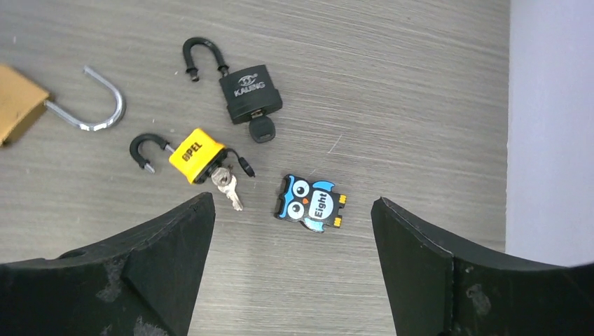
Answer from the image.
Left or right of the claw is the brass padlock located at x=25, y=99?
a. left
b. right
a.
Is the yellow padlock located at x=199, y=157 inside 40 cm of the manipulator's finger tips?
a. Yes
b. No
a.
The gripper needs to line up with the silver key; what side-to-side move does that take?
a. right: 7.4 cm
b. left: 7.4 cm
b.
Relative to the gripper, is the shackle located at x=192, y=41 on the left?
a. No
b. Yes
b.
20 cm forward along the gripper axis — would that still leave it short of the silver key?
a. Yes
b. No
b.
